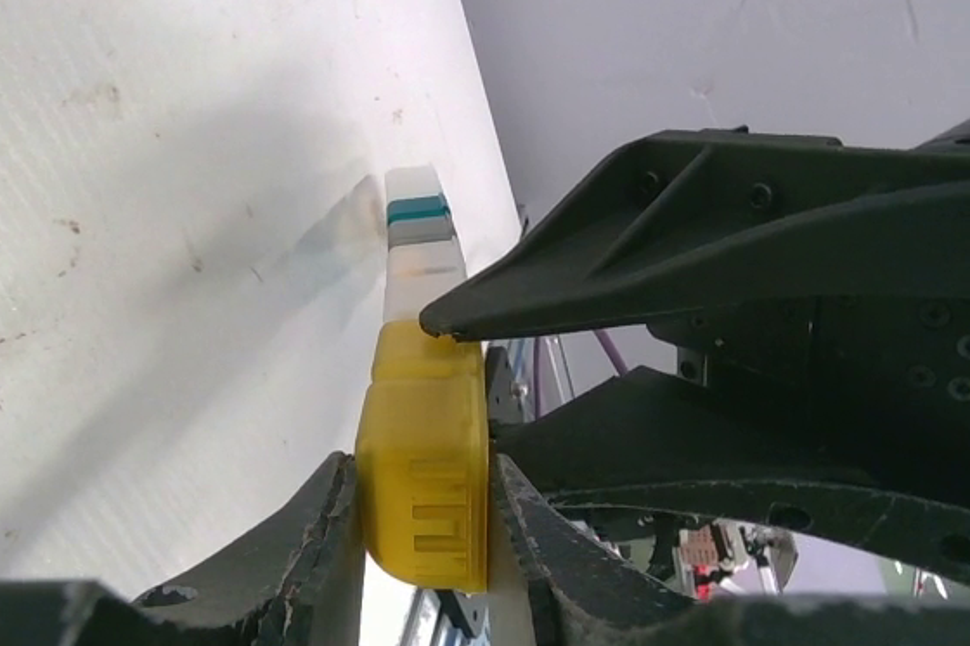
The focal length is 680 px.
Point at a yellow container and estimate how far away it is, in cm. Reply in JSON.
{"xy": [421, 447], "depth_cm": 12.1}
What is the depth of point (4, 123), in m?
0.147
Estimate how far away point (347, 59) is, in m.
0.309
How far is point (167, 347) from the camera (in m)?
0.186
